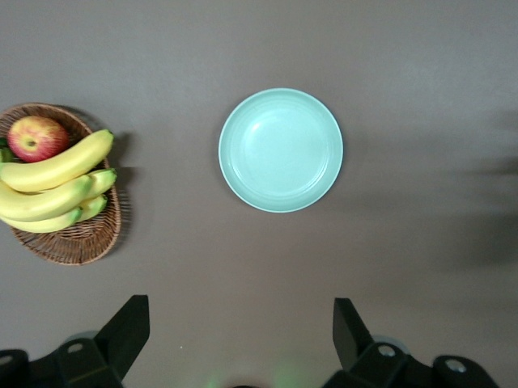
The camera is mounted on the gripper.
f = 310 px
I'm trying to figure out the layout here. Is the pale mint plate located at [281, 145] on the left or the right of the brown wicker basket located at [85, 242] in the photo?
A) left B) right
B) right
Does the pale mint plate located at [281, 145] come in narrower than 45 cm?
A) No B) Yes
B) Yes
On screen, relative to the pale mint plate located at [281, 145], is the brown wicker basket located at [85, 242] up or down?
A) down B) up
A) down
